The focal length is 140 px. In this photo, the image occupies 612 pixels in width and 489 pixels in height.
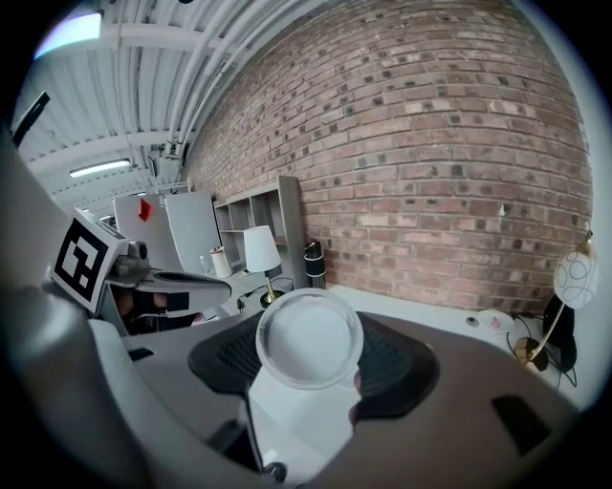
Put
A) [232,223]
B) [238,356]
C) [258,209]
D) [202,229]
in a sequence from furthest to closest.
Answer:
1. [202,229]
2. [232,223]
3. [258,209]
4. [238,356]

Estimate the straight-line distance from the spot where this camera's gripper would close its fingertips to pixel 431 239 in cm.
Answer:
53.8

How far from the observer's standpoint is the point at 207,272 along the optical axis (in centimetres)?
99.0

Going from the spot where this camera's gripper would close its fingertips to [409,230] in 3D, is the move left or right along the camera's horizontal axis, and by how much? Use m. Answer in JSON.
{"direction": "right", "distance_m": 0.368}

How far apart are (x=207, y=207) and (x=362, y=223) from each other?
153.9 cm

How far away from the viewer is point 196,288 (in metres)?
0.127

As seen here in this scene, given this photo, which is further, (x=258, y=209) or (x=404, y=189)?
(x=258, y=209)

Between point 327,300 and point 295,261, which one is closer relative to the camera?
point 327,300

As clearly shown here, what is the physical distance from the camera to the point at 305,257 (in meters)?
0.660

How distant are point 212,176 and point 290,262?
4.834 ft

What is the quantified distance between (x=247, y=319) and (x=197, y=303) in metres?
0.103

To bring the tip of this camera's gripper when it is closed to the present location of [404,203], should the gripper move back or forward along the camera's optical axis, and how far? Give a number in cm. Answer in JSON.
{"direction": "forward", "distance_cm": 34.2}

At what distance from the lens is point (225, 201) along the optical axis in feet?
3.152

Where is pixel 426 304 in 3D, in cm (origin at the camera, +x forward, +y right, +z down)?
(47.3, 47.9, 25.5)

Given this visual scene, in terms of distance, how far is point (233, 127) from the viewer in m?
0.917

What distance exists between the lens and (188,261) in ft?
4.029

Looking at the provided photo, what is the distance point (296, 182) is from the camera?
70.0 cm

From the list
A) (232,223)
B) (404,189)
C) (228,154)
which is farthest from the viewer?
(228,154)

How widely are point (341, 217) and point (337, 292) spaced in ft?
1.167

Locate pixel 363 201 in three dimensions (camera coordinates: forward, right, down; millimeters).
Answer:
(537, 213, -160)

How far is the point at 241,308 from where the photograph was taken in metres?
0.633

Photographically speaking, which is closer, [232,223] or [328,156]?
[328,156]

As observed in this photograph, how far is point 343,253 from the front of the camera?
2.169 feet

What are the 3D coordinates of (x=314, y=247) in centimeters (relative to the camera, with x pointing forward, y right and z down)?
(62.9, 1.9, 2.3)

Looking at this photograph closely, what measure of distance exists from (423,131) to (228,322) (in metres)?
0.644

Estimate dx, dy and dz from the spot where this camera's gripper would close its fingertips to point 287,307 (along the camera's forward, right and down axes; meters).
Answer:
(-0.018, -0.008, -0.011)

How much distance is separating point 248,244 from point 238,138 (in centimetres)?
94.3
